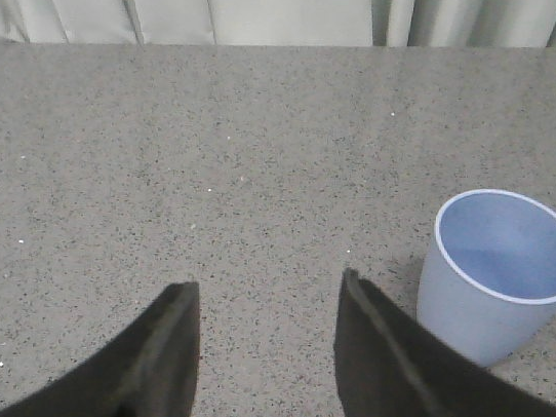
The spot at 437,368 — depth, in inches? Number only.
3.1
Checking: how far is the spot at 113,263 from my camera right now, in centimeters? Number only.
39.3
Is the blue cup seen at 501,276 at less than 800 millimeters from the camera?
yep
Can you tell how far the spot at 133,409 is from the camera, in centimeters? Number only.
7.3
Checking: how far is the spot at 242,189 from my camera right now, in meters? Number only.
0.449
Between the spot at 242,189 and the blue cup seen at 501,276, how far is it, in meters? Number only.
0.219
